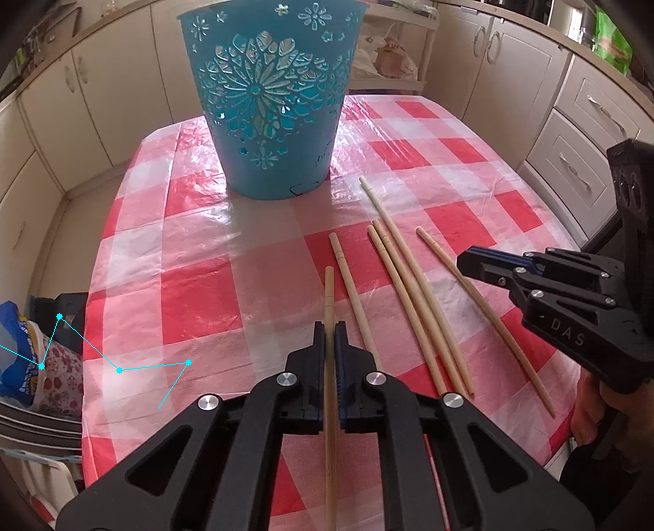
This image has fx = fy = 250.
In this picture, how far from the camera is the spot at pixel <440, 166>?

24.9 centimetres.

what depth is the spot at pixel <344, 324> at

12.5 centimetres.

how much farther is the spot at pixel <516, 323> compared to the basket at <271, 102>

2.7 centimetres.

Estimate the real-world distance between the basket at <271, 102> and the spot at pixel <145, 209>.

15.8 centimetres.

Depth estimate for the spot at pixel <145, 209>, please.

18.9 centimetres.

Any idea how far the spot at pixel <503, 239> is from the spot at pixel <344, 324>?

18.6 centimetres.

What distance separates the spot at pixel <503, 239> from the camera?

19.7 centimetres.

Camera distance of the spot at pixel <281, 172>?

17.7 centimetres.

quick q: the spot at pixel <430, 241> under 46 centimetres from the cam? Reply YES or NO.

YES.

